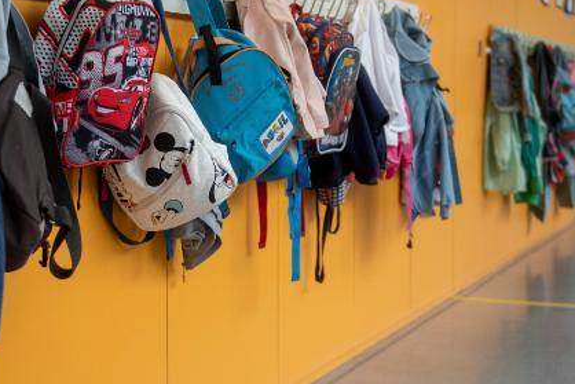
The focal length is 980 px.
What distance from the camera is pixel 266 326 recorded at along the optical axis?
335cm

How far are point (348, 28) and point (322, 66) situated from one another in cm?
66

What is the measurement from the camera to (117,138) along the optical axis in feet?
6.97

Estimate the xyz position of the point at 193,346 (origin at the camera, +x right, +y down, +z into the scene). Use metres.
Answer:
(-0.28, 0.46, 2.94)

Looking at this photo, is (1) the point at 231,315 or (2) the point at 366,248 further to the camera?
(2) the point at 366,248

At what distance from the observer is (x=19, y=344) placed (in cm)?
224

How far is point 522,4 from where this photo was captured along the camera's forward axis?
674 centimetres

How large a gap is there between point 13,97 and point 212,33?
2.71ft

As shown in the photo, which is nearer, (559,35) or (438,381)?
(438,381)

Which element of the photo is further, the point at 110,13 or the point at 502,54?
the point at 502,54

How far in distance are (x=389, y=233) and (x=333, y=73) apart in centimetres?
146

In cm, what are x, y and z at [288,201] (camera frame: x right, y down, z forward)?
(0, 3, 343)

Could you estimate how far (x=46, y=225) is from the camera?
1.96 metres

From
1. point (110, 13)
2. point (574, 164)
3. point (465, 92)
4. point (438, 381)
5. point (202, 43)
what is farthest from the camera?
point (574, 164)

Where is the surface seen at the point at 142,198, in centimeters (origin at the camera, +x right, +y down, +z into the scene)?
(-35, 2, 235)

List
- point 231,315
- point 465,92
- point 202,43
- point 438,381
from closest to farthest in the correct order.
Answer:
point 202,43 < point 231,315 < point 438,381 < point 465,92

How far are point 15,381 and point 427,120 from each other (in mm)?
2650

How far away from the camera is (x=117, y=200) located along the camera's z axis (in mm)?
2414

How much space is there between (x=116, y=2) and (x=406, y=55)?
7.60 feet

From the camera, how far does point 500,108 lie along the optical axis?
5.84 metres

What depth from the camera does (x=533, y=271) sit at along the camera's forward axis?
245 inches

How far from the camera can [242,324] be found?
320cm

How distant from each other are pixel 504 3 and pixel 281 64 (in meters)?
3.76
